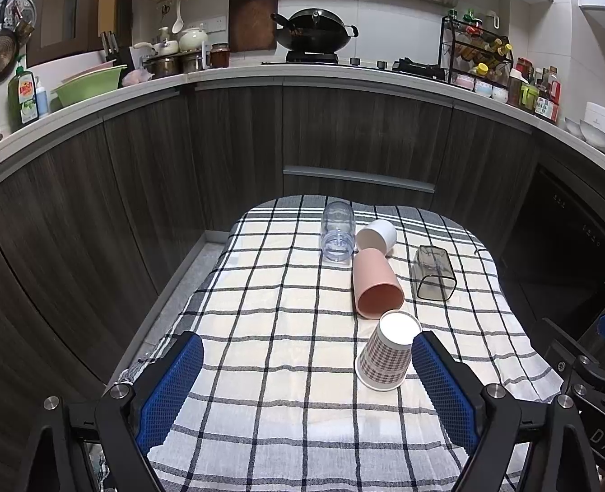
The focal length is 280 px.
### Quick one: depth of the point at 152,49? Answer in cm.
Approximately 105.6 centimetres

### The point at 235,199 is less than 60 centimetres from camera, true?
No

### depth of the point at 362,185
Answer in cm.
Approximately 102.6 centimetres

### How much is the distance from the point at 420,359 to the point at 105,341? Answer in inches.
Approximately 34.3 inches

